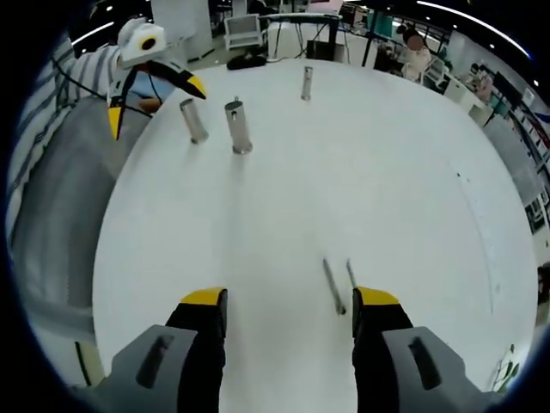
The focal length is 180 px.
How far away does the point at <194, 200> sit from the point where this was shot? 18 centimeters
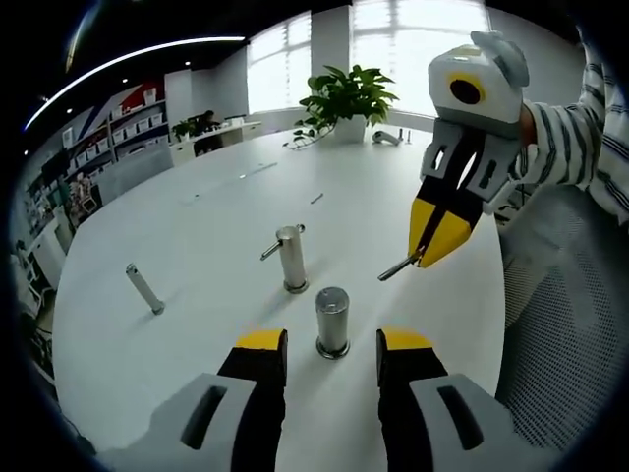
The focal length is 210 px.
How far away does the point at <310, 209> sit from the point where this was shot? 33 centimeters
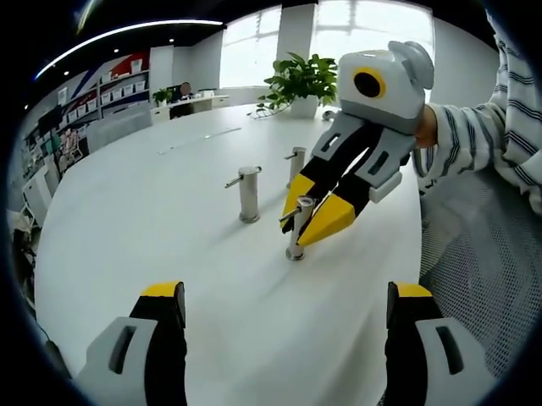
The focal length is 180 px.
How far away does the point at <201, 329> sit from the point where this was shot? 11 centimeters
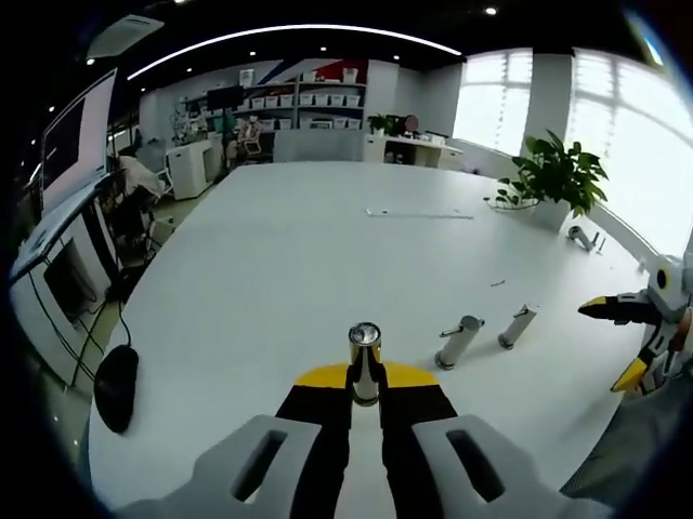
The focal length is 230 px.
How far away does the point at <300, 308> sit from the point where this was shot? 26 centimeters
